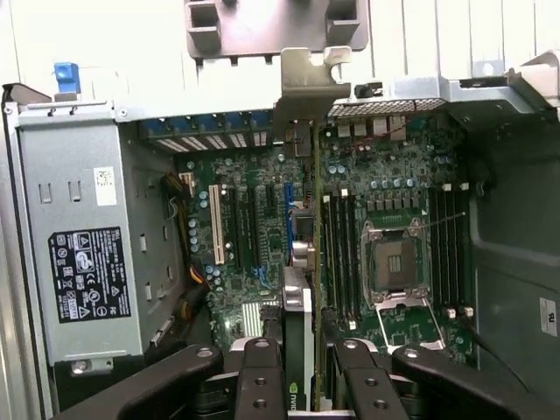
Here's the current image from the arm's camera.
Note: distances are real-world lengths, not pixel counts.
Prompt: How far off is the spot at pixel (526, 248) from the spot at pixel (62, 97)? Roughly is fine.
Response: I'd say 0.41 metres.

Prompt: How far is the spot at pixel (149, 245) from where the picture was taken? Roughly is fine.
Response: Its depth is about 0.28 metres.

Prompt: Distance from camera to the spot at pixel (145, 52) minus distance to the spot at pixel (526, 248): what is it? Roughly is fine.
Response: 0.07 metres more distance.

Prompt: What's nearer the camera in this picture, the spot at pixel (62, 97) or the spot at pixel (336, 303)?
Response: It's the spot at pixel (62, 97).

Prompt: Tell me the distance from the viewpoint to the spot at pixel (113, 48). Roughly is fine.
Response: 0.39 metres from the camera.

Prompt: The spot at pixel (66, 32) is how far from the camera? Roughly is fine.
Response: 0.39 metres or so.

Prompt: what is distance between the spot at pixel (66, 32) and the spot at pixel (145, 52)
Roughly is fine.
Response: ~0.09 metres

Prompt: How far is it from the spot at pixel (336, 303) over to the spot at pixel (149, 245)? Roughly is fine.
Response: About 0.22 metres apart.

